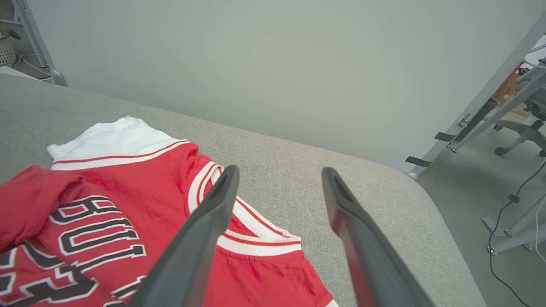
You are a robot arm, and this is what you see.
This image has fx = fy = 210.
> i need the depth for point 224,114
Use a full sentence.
Along the camera's viewing axis, point 224,114 is 0.615 m out.
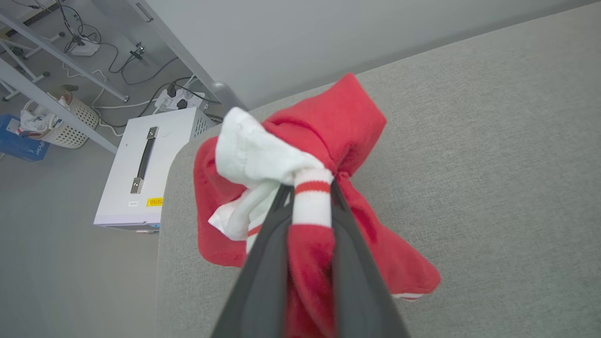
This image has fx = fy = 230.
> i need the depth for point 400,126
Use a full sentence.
Along the camera's viewing axis, point 400,126 is 0.262 m out.
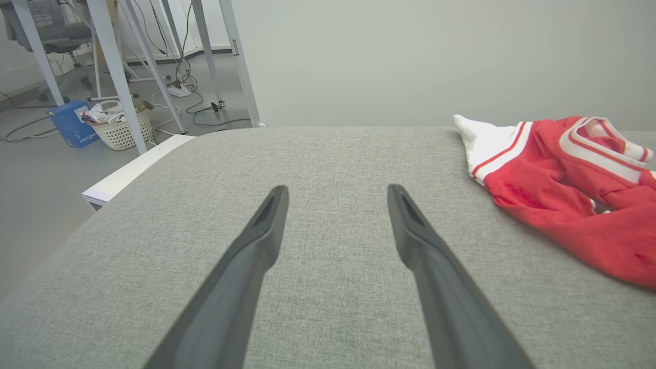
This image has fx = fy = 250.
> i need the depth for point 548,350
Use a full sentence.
Along the camera's viewing axis, point 548,350 is 0.135 m out.
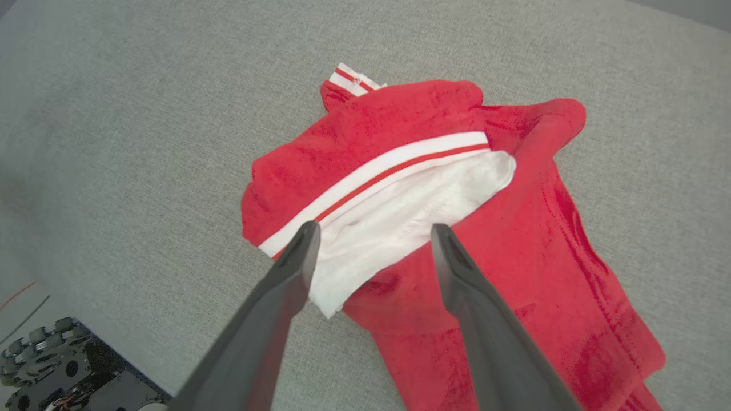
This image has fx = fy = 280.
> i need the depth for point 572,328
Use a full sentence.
Along the camera's viewing axis, point 572,328 is 0.171 m out.
